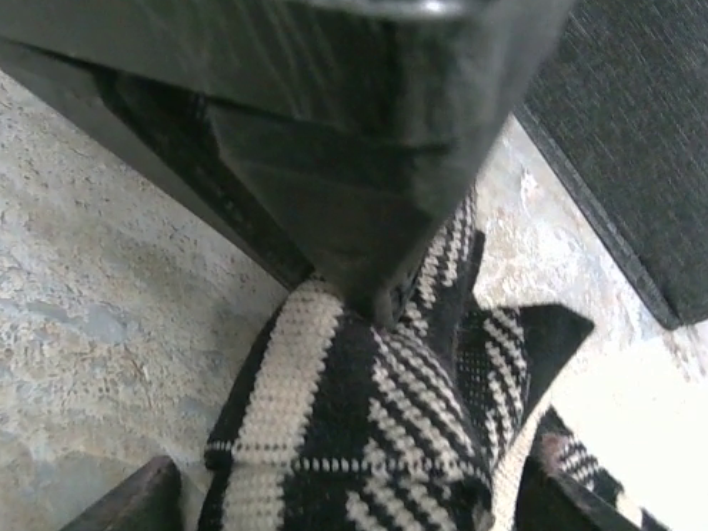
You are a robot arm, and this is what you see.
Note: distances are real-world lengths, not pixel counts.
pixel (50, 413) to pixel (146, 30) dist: 78 mm.
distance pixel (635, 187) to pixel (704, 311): 65 mm.
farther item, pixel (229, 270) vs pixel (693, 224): Pixel (693, 224).
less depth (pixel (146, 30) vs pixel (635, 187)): Pixel (146, 30).
